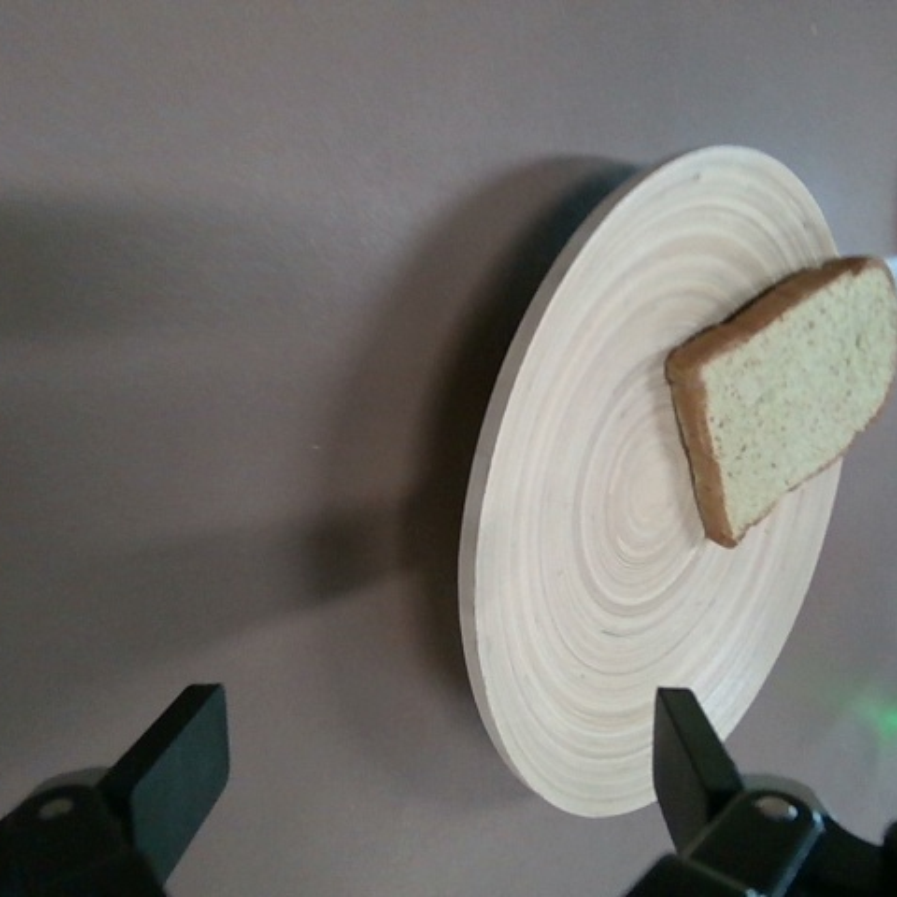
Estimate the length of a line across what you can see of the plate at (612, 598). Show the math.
Actual span ≈ 27.8 cm
Edge pixels: (561, 809), (746, 148)
Apparent span = √((746 − 561)² + (809 − 148)²) = 686 px
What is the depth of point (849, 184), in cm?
47.6
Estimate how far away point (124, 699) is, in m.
0.204
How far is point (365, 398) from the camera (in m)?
0.242
